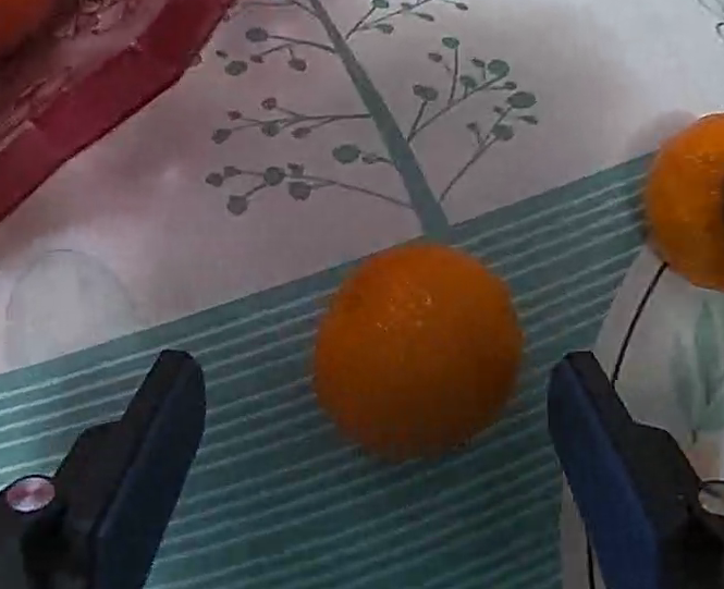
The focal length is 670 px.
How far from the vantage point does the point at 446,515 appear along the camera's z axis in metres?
0.14

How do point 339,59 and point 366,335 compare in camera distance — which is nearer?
point 366,335

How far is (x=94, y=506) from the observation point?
7.8 cm

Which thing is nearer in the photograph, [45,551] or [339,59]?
[45,551]

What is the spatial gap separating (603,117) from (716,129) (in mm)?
41

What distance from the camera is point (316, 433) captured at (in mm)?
140

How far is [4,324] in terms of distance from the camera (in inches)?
5.64

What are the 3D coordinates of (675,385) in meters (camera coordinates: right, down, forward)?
(0.073, 0.023, 0.145)

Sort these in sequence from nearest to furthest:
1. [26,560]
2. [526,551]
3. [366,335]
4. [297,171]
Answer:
[26,560]
[366,335]
[526,551]
[297,171]

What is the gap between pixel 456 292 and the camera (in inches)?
4.50

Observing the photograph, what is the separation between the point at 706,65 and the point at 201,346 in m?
0.16

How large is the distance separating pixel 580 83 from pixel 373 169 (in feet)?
0.21

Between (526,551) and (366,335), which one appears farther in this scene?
(526,551)

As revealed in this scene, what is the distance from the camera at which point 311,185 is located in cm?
15.6

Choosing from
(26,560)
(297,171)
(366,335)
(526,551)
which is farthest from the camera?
(297,171)

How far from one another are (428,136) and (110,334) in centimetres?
8.9

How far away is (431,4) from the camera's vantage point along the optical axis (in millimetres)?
172

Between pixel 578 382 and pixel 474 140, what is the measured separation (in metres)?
0.08

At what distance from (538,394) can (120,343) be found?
0.09 m

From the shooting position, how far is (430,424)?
11.4 centimetres

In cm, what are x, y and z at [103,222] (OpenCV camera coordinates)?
(-6.2, -1.6, 15.1)

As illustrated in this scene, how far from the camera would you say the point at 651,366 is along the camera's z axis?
0.15 m

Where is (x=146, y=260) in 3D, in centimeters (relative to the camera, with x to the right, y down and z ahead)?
(-5.0, -0.7, 14.9)
